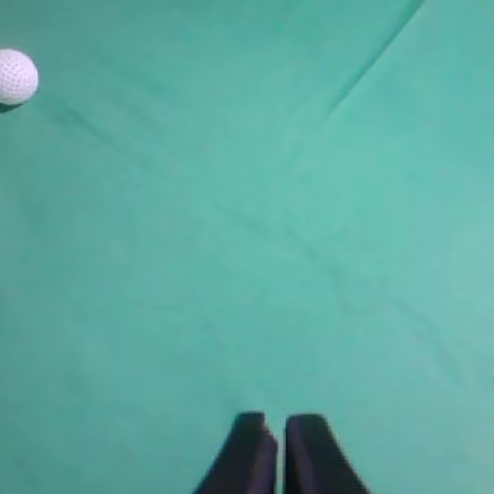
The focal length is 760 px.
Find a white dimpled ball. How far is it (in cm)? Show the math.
Location: (10, 78)
Edge pixels: (10, 48), (10, 104)
Size in pixels = 104 - 48 = 56 px
Real size ~ 4.1 cm
Depth = focal length * real size / size in pixels = 760 * 4.1 / 56 = 55.6 cm
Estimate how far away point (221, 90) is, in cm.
59.7
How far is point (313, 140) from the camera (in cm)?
56.9
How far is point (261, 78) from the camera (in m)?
0.605
